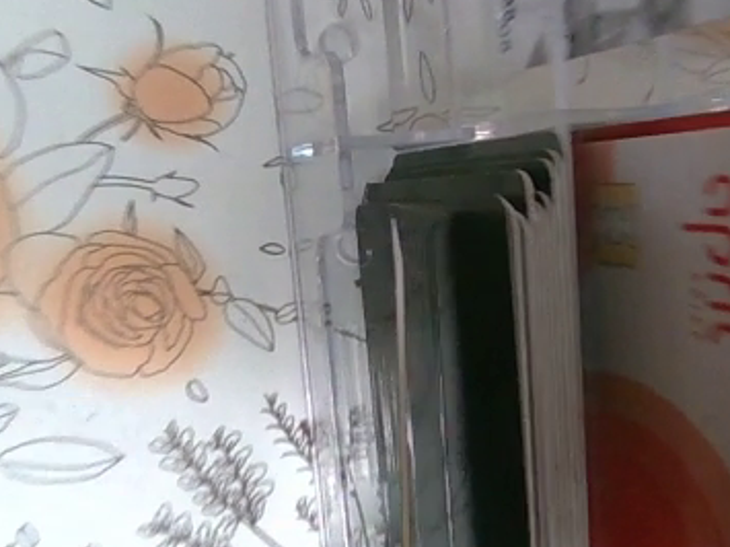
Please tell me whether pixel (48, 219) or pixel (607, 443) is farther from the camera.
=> pixel (48, 219)
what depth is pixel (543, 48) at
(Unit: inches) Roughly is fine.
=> approximately 5 in
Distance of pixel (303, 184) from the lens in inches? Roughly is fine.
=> approximately 6 in
